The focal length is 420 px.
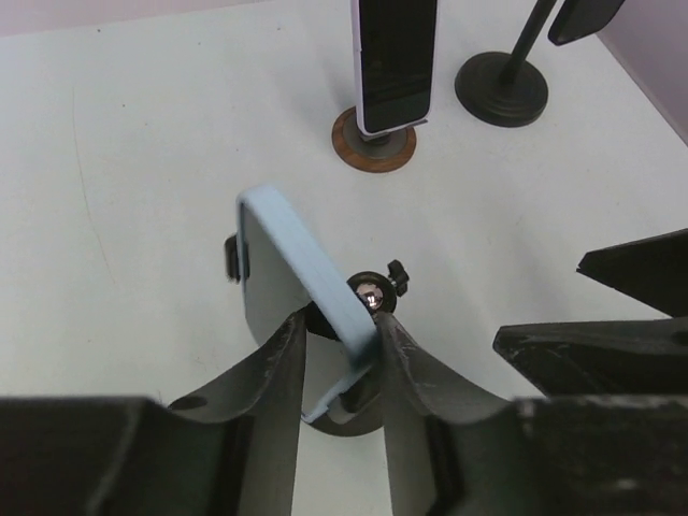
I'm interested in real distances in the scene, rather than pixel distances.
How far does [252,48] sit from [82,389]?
16.35 inches

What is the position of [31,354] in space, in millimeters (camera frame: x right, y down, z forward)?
(-262, 77, 344)

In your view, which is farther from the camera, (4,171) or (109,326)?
(4,171)

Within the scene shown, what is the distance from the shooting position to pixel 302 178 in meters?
0.437

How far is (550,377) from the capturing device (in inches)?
6.49

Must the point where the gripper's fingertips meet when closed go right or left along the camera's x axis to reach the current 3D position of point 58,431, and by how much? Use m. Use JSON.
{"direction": "left", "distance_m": 0.021}

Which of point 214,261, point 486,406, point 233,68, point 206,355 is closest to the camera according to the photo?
point 486,406

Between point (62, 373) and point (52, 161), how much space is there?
0.220 meters

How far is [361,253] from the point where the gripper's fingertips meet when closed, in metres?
0.260

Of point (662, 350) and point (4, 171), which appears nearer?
point (662, 350)

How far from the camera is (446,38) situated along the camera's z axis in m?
0.547

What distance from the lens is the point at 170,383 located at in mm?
344

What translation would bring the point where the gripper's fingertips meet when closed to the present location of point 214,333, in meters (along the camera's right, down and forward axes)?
(-0.114, 0.045, 0.215)

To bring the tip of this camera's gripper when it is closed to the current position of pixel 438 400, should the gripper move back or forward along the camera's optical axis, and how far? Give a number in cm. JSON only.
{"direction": "back", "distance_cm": 7.9}

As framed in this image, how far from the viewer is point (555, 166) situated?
0.471 meters

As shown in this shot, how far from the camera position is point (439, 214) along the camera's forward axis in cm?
43.2

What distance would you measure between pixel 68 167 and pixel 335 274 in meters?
0.414

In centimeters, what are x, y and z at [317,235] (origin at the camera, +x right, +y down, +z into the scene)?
(-2.9, -2.5, 41.1)

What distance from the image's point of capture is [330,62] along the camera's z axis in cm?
51.2

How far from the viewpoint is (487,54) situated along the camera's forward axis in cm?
51.8

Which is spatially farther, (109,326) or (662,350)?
(109,326)

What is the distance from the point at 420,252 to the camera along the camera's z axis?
41.3 centimetres

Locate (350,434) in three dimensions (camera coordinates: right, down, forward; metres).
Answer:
(0.003, 0.140, 0.337)

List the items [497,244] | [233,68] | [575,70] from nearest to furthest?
1. [497,244]
2. [233,68]
3. [575,70]

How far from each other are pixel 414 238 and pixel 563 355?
10.62 inches

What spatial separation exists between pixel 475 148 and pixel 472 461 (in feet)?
1.553

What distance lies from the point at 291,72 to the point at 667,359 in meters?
0.481
